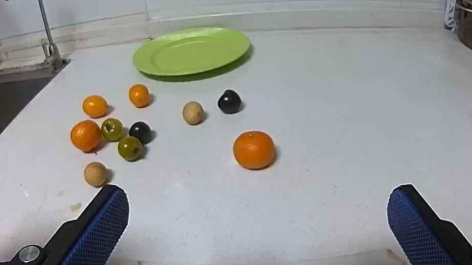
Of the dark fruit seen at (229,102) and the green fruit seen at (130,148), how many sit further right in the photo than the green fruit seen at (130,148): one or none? one
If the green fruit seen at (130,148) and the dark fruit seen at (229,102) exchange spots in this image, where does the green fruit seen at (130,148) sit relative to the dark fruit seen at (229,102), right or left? right
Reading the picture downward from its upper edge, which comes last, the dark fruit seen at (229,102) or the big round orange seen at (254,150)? the big round orange
